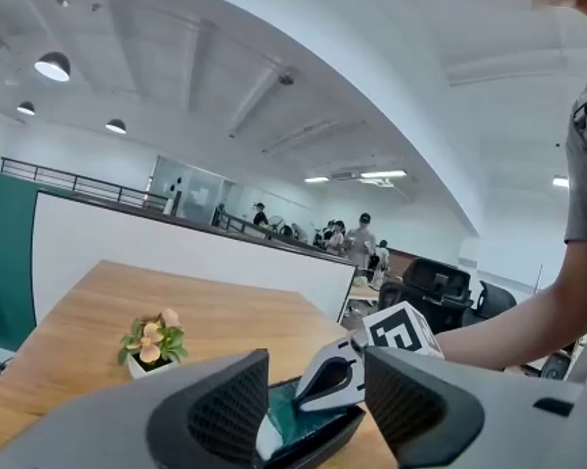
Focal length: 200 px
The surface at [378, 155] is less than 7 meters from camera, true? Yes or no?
yes
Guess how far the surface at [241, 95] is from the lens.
Relative to the camera, the surface at [241, 95] sits at a depth of 3.97 meters.
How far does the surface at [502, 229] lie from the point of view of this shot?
The depth of the surface at [502, 229] is 2.75 meters.
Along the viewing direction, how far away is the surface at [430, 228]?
The camera depth at the surface at [430, 228] is 3.90 meters.
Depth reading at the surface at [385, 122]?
From the lens, the surface at [385, 122] is about 1.45 meters away.
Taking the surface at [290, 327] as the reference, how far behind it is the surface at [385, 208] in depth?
Seen from the camera, the surface at [385, 208] lies further off than the surface at [290, 327] by about 3.99 meters.
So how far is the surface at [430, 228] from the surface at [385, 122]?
The surface at [385, 122] lies at a distance from the surface at [430, 228] of about 3.42 meters.
